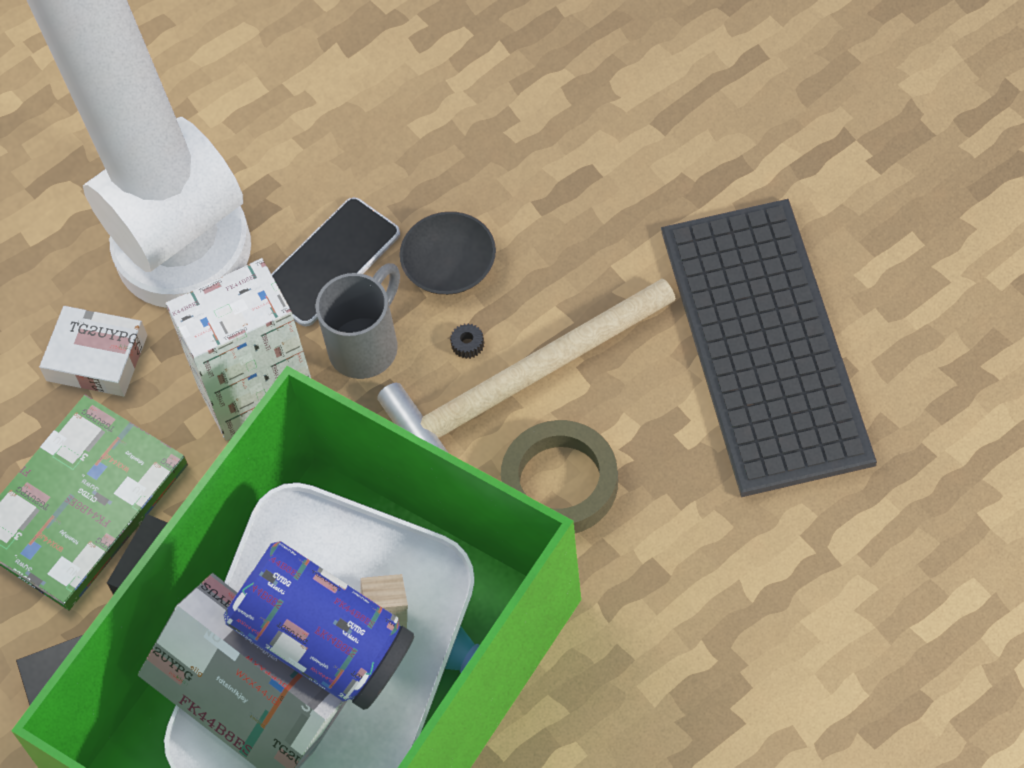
the mug near (359, 322) camera distance: 230 cm
the point at (960, 38) depth from viewpoint: 242 cm
d_depth(the point at (785, 233), the box near (237, 684)): 33 cm
the point at (735, 228) depth value: 231 cm
range to the point at (785, 454): 219 cm
